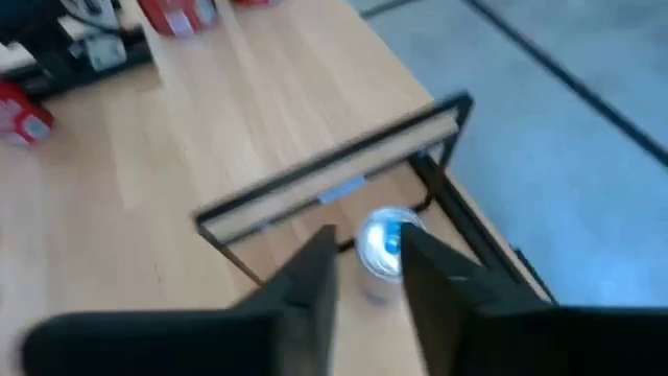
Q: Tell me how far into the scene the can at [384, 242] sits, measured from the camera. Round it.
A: Looking through the camera, the can at [384, 242] is about 9 inches away.
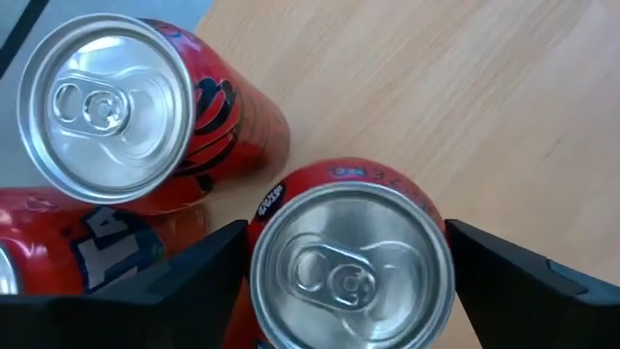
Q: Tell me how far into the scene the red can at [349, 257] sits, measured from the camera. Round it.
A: Looking through the camera, the red can at [349, 257] is about 3 inches away.
